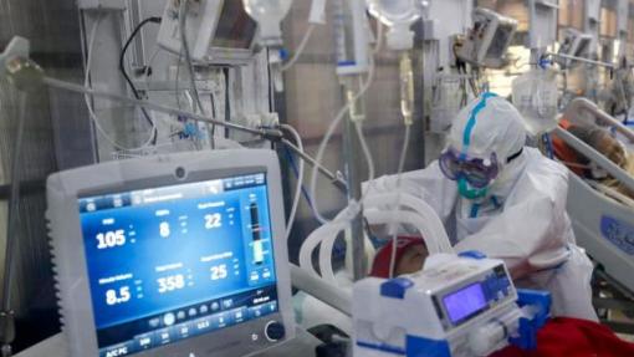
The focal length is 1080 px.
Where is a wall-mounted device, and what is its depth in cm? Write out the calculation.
Location: (487, 39)
Edge pixels: (470, 62), (502, 15)
Size in pixels = √((502 - 470)² + (62 - 15)²) = 57 px
True size ≈ 20.6 cm
Depth = focal length × true size / size in pixels = 1080 × 20.6 / 57 = 390.3 cm
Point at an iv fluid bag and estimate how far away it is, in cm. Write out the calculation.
Location: (537, 100)
Edge pixels: (532, 70), (541, 132)
Size in pixels = √((541 - 532)² + (132 - 70)²) = 63 px
True size ≈ 19.4 cm
Depth = focal length × true size / size in pixels = 1080 × 19.4 / 63 = 332.6 cm
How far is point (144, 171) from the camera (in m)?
1.587
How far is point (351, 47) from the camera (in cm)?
150.7
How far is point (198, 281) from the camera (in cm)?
163.7
